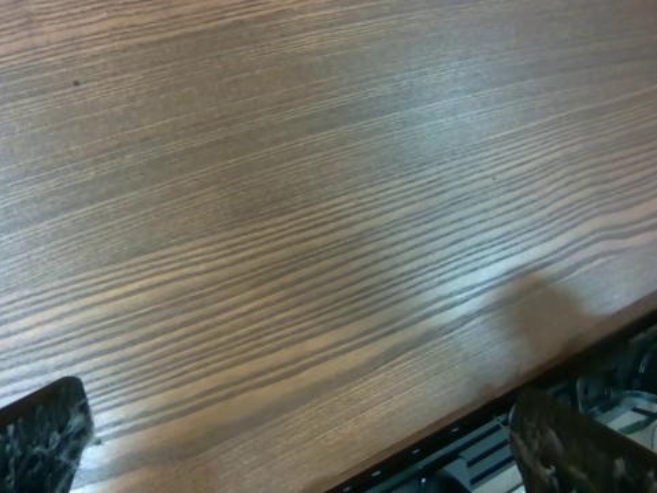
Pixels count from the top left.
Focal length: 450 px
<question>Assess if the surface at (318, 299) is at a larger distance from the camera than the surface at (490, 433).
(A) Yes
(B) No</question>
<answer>B</answer>
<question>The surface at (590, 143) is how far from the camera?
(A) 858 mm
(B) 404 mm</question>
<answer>B</answer>
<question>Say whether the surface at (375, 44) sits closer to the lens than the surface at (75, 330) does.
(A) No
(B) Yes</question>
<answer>A</answer>
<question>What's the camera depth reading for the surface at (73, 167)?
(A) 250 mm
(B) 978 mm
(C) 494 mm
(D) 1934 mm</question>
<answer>A</answer>
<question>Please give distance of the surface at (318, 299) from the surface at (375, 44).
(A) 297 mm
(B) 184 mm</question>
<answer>B</answer>
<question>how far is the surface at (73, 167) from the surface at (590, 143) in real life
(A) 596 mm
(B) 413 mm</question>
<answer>B</answer>
